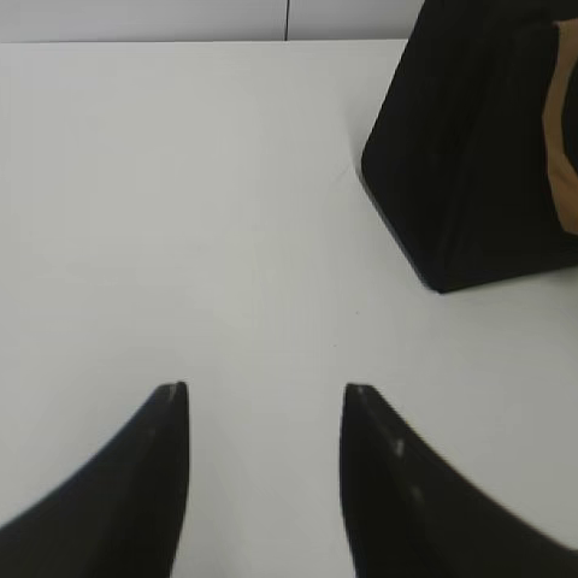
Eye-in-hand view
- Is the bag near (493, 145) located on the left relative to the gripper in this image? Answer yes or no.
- no
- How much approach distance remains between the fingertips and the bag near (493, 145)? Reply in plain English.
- Estimated 0.280 m.
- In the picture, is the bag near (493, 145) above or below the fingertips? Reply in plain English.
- The bag near (493, 145) appears above the fingertips in the picture.
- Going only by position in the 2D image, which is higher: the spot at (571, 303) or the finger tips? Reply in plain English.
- In the 2D image, the spot at (571, 303) appears higher than the finger tips.
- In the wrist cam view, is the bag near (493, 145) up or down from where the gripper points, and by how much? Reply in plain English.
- You need 0.014 m up.
